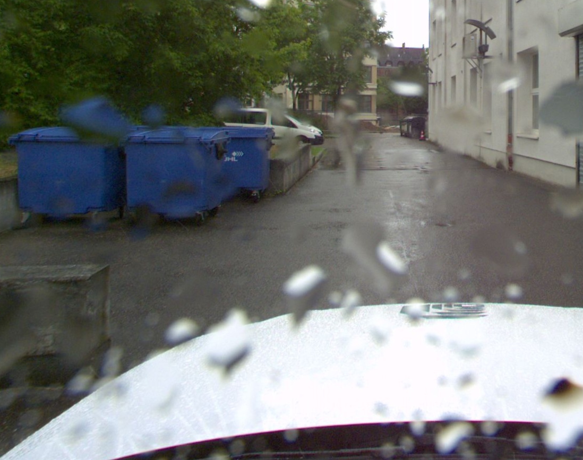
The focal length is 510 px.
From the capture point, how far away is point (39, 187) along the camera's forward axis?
315 inches

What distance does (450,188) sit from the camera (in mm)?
10974

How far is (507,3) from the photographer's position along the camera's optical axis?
12.8m

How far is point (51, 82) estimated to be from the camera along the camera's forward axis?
1229 cm

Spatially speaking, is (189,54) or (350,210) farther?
(189,54)

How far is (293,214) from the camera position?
337 inches

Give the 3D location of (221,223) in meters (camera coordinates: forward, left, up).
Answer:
(8.04, 0.91, 0.12)

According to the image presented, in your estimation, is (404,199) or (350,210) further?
(404,199)

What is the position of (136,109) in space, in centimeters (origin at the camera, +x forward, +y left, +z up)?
(1326, 352, 285)

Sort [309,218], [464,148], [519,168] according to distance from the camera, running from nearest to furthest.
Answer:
[309,218] → [519,168] → [464,148]

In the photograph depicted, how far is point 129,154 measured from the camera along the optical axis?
25.8 ft

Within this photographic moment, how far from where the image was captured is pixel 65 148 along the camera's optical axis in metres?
7.87

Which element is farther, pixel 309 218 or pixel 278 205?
pixel 278 205

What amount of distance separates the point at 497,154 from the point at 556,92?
15.9 ft

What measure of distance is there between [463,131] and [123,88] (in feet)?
38.9

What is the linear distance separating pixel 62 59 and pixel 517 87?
10.9m

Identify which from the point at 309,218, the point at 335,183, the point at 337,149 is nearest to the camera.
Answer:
the point at 309,218

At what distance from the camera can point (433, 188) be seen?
10932 millimetres

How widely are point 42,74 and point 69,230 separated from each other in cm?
601

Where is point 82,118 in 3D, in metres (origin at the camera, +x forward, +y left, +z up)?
(11.66, 4.05, 2.30)

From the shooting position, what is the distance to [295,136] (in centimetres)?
2413

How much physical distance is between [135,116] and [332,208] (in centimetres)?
626

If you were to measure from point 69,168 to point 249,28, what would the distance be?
24.3ft
